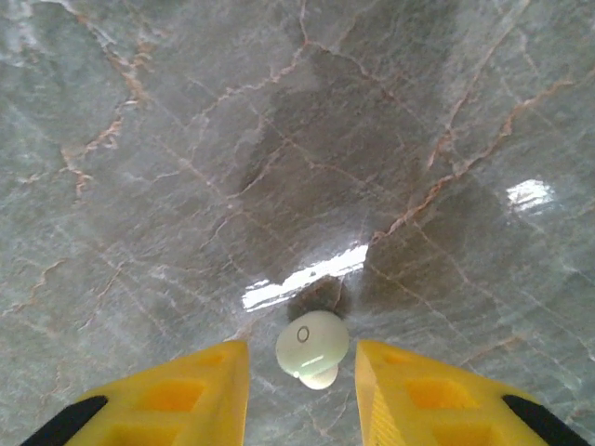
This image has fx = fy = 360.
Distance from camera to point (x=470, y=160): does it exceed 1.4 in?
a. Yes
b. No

a

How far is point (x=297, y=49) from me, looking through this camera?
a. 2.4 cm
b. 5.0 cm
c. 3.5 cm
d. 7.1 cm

d

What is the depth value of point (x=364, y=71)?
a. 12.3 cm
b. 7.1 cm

b

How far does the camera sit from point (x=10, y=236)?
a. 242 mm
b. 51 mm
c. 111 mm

c

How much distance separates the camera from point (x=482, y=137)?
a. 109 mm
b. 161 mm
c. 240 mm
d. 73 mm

d

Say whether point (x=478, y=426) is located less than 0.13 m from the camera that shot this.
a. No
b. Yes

b

